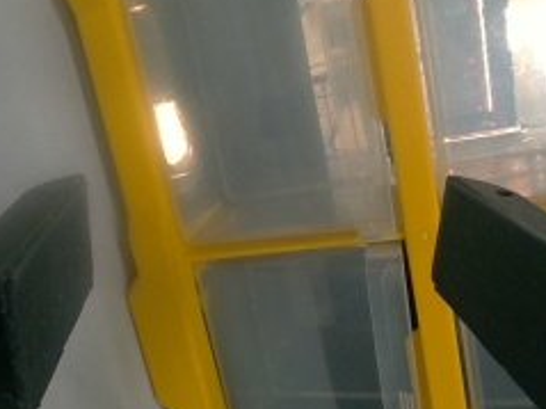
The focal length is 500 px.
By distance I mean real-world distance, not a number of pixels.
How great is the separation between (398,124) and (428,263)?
0.049 meters

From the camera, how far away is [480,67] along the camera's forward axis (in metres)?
0.171

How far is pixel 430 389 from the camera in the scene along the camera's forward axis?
0.187m

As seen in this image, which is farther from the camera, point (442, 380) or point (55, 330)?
point (442, 380)

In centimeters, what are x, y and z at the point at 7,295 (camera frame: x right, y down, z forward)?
(-3.6, 1.3, 6.4)

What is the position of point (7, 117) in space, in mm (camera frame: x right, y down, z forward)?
(-81, -26, 142)

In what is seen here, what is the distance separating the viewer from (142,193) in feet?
0.603

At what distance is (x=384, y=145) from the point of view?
0.170 metres

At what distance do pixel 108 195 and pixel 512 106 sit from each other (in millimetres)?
149

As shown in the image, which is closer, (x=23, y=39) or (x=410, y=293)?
(x=23, y=39)

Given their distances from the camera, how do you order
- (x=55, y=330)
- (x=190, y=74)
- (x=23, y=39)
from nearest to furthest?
1. (x=55, y=330)
2. (x=23, y=39)
3. (x=190, y=74)

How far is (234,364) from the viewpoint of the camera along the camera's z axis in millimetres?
212

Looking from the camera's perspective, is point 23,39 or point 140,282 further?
point 140,282

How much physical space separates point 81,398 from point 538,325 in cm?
13.9

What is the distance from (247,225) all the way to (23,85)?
93mm

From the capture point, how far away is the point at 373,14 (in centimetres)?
15.6

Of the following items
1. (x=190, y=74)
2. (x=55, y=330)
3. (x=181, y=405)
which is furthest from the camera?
(x=181, y=405)

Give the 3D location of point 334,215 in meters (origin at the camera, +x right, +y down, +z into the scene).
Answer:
(0.021, 0.004, 0.181)

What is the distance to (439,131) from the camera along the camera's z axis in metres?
0.172

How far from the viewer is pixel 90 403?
16.6 cm

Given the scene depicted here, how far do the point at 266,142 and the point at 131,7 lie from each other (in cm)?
6.9

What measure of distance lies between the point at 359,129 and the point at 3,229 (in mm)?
124

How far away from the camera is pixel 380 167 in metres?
0.172
